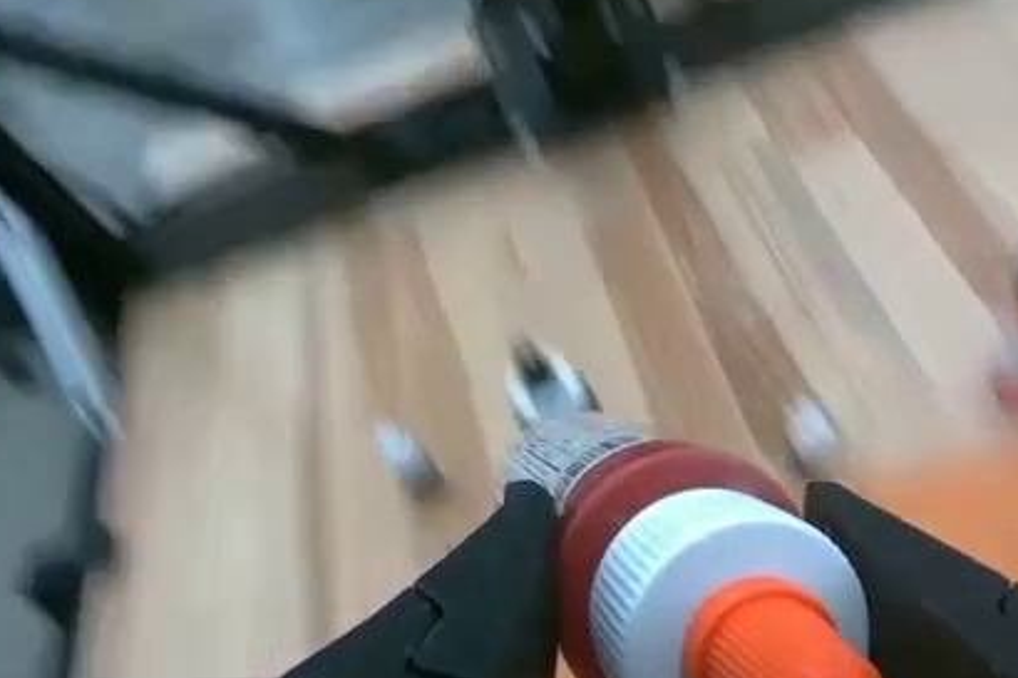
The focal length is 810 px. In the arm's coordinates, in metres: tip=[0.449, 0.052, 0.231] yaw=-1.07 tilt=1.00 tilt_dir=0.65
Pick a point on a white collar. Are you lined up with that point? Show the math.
White collar: at (602, 574)
Going straight down, the gripper lands at: (684, 511)
Offset right in the image: about -0.007 m
Offset up in the image: about -0.015 m
Image right, in the arm's axes = (cos(yaw), sin(yaw)) = (cos(-1.07), sin(-1.07)) = (0.480, -0.877)
Image up, in the arm's axes = (-sin(yaw), cos(yaw)) = (0.877, 0.480)
Move = offset right * image right + offset up * image up = -0.007 * (0.480, -0.877) + (-0.015) * (0.877, 0.480) = (-0.017, -0.001) m
New position = tip + move = (0.449, 0.052) + (-0.017, -0.001) = (0.432, 0.051) m
Distance to move = sqrt((-0.017)^2 + (-0.001)^2) = 0.017 m
Lined up (within 0.02 m)? 0.017 < 0.02, so yes
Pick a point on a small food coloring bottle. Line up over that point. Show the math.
Small food coloring bottle: at (708, 614)
Going straight down, the gripper lands at: (684, 511)
Offset right in the image: about 0.005 m
Offset up in the image: about -0.022 m
Image right, in the arm's axes = (cos(yaw), sin(yaw)) = (cos(-1.07), sin(-1.07)) = (0.480, -0.877)
Image up, in the arm's axes = (-sin(yaw), cos(yaw)) = (0.877, 0.480)
Move = offset right * image right + offset up * image up = 0.005 * (0.480, -0.877) + (-0.022) * (0.877, 0.480) = (-0.017, -0.015) m
New position = tip + move = (0.449, 0.052) + (-0.017, -0.015) = (0.432, 0.037) m
Distance to move = sqrt((-0.017)^2 + (-0.015)^2) = 0.023 m
Already lined up (within 0.02 m)? 0.023 >= 0.02, so no
